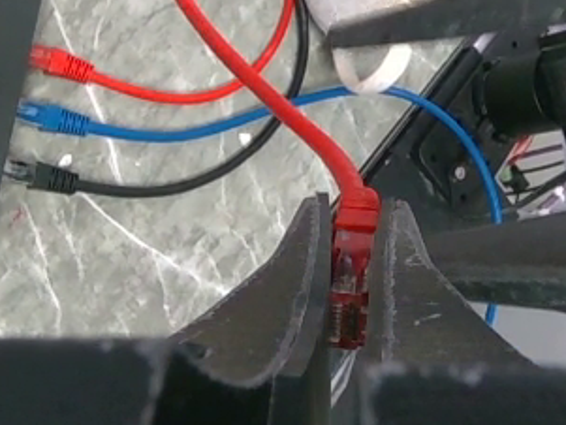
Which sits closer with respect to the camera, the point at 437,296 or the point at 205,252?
the point at 437,296

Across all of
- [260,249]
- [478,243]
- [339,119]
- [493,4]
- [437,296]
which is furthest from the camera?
[339,119]

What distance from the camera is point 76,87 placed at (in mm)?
406

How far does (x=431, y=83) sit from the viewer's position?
1.789 ft

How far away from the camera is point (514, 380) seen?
0.03 m

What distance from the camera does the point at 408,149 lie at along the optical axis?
52.2 cm

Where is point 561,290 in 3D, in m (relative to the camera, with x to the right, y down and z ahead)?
(0.054, 0.015, 0.139)

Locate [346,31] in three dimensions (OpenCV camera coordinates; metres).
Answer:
(0.012, -0.036, 0.142)

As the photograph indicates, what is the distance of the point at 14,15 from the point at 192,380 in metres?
0.36

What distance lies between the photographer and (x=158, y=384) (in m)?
0.04

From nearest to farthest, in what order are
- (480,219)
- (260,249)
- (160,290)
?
(160,290) → (260,249) → (480,219)

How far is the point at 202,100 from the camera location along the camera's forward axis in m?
0.44

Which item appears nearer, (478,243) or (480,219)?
(478,243)

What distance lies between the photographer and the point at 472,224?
1.806 ft

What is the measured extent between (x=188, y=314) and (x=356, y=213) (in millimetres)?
316

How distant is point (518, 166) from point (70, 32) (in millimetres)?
363

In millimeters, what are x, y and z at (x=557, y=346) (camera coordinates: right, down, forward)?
(227, 112, 599)

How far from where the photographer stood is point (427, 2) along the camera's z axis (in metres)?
0.14

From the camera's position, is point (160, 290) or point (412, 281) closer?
point (412, 281)

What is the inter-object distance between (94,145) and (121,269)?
0.222ft

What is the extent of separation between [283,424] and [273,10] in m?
0.44

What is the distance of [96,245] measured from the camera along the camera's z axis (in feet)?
1.34

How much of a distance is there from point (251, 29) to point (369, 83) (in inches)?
3.38
